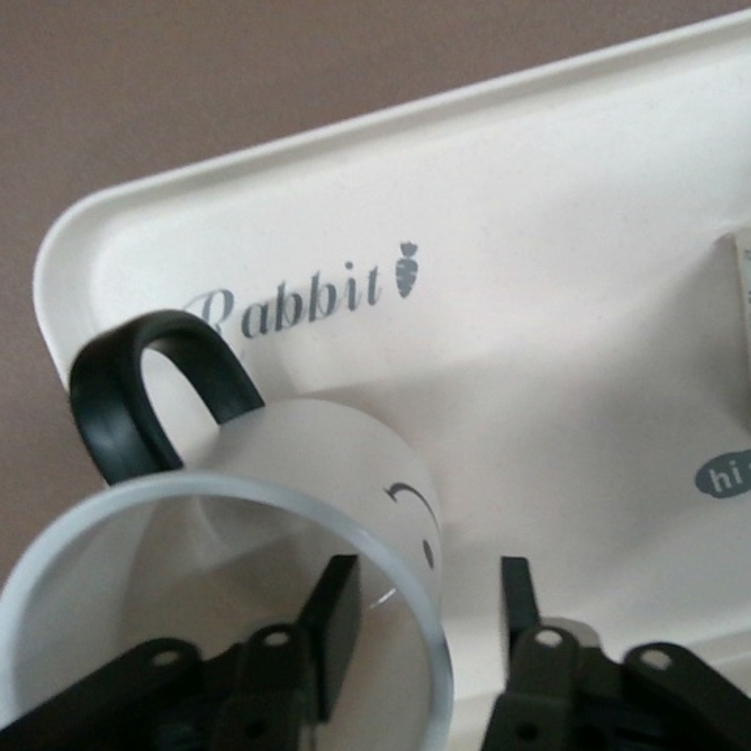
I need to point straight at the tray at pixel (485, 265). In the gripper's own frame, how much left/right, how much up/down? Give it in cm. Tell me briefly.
You'd move 1.7 cm right and 9.6 cm up.
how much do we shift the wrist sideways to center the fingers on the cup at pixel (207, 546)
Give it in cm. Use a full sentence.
Measured left/right from the fingertips, the cup at pixel (207, 546) sits 7.3 cm left.
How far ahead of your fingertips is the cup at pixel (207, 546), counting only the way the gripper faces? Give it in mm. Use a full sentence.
Counting only the direction the gripper points, the cup at pixel (207, 546) is ahead of the jaw tips by 31 mm.
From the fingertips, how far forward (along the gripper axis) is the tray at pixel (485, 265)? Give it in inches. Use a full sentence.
The along-axis distance from the fingertips to the tray at pixel (485, 265) works out to 1.5 in.
